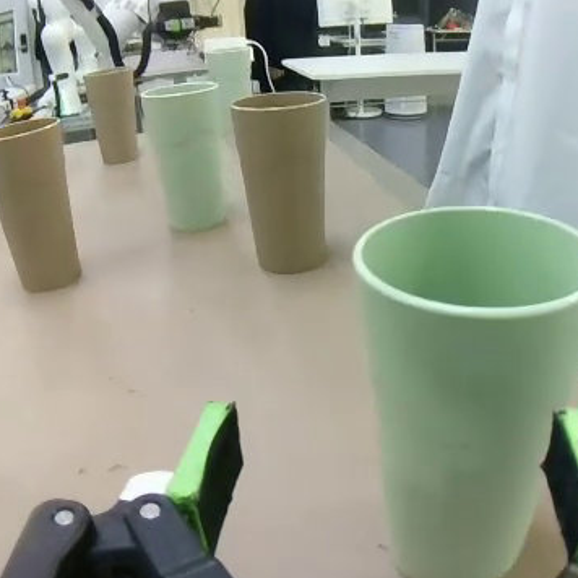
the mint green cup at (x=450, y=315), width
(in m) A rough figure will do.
0.07
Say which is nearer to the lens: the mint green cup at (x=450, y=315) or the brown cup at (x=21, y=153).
mint green cup
